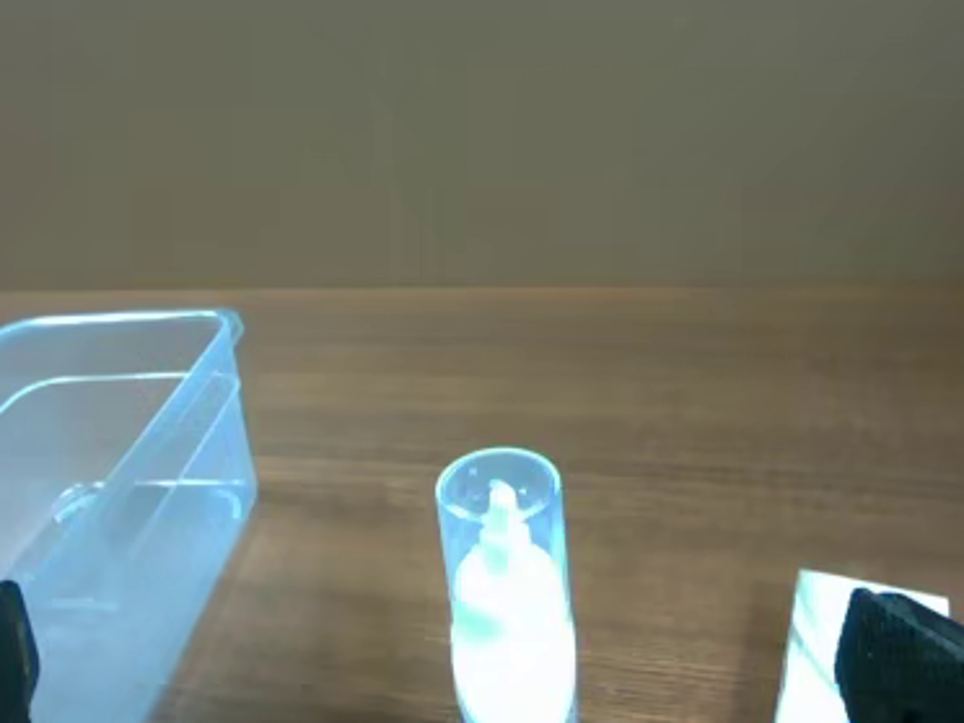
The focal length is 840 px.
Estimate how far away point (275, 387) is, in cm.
53.1
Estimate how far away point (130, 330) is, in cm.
41.0
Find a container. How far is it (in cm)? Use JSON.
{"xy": [79, 428], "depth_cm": 42.9}
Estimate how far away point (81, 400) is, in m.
0.424
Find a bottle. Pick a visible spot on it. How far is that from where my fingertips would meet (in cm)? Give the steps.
Where the fingertips would meet: pixel (457, 627), depth ≈ 9.5 cm
Bottle: pixel (498, 485), depth ≈ 17.9 cm
Ahead = object depth - fingertip depth = 17.9 - 9.5 = 8.4 cm
Right of the fingertips ≈ 0.9 cm
Down from the fingertips ≈ 0.1 cm
Total distance = √(ahead² + right² + down²) = √(8.4² + 0.9² + 0.1²) = 8.4 cm
